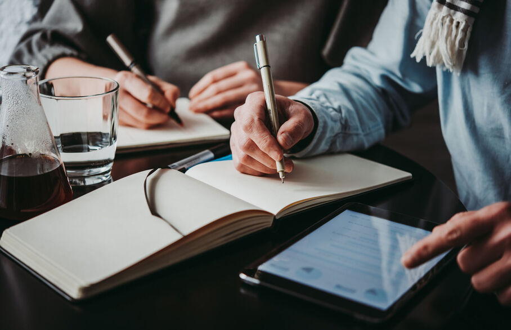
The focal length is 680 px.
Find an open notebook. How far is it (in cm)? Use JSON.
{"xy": [173, 132], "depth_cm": 72.5}
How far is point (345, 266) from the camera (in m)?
0.468
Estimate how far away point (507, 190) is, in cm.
70.0
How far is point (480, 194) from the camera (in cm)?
72.5
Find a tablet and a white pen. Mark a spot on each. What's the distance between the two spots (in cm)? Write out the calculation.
Tablet: pixel (351, 262), depth: about 47.2 cm
White pen: pixel (268, 93), depth: about 59.6 cm
Difference in the image plane: about 14.2 cm
Depth difference = 59.6 - 47.2 = 12.4 cm
Straight-line distance = sqrt(difference in the image plane^2 + depth difference^2) = sqrt(14.2^2 + 12.4^2) = 18.9 cm
